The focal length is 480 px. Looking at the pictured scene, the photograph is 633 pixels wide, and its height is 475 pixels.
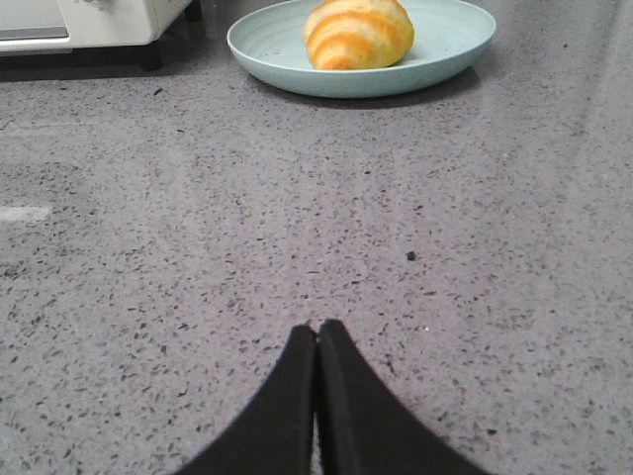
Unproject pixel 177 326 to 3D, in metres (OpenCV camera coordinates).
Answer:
(-0.052, 0.036, 0.178)

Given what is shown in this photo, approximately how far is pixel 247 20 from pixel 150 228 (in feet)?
0.823

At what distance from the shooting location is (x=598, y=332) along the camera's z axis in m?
0.166

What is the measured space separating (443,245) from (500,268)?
0.081 ft

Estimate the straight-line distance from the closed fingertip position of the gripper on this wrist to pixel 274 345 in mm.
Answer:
55

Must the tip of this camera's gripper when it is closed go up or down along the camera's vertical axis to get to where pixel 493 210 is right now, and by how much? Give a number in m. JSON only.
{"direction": "up", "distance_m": 0.040}

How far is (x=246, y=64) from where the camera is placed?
337mm

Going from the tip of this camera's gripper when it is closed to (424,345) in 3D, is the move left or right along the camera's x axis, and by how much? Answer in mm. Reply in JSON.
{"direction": "right", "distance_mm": 35}

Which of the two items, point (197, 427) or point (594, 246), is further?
point (594, 246)

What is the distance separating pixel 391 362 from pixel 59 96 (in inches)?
12.75

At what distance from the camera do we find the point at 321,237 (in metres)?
0.214

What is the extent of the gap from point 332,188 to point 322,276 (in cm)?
6.4

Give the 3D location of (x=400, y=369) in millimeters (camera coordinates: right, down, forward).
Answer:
(26, 46, 158)

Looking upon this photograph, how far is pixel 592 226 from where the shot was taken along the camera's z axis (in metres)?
0.210

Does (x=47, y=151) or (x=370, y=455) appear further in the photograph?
(x=47, y=151)

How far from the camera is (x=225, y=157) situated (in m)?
0.275

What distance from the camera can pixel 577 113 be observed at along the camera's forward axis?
0.963 ft

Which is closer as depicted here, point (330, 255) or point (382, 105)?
point (330, 255)

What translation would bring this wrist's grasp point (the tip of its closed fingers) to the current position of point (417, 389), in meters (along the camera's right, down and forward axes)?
(0.030, 0.019, 0.035)

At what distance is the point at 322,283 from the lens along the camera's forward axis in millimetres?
191

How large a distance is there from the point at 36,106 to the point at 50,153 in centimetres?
8.2

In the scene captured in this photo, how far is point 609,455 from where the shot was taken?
0.134m

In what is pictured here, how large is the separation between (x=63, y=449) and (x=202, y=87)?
0.900ft

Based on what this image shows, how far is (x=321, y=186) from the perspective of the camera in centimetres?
24.6

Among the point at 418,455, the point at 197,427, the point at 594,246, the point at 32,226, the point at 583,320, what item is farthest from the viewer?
the point at 32,226

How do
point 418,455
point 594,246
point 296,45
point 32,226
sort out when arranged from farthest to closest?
point 296,45
point 32,226
point 594,246
point 418,455

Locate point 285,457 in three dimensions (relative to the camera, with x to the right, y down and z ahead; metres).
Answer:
(-0.005, 0.030, 0.064)
